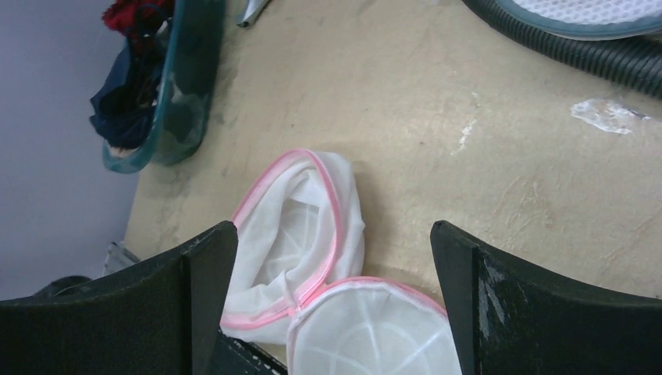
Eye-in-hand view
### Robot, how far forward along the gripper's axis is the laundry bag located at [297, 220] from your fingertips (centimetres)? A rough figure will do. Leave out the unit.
11

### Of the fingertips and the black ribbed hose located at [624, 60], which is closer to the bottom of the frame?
the fingertips

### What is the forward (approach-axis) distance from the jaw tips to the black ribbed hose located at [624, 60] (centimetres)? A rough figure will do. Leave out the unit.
8

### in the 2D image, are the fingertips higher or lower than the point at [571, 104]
lower

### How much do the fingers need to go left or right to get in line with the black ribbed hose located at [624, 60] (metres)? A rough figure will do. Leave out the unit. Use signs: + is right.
+0.15

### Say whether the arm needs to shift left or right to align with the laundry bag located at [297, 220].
left

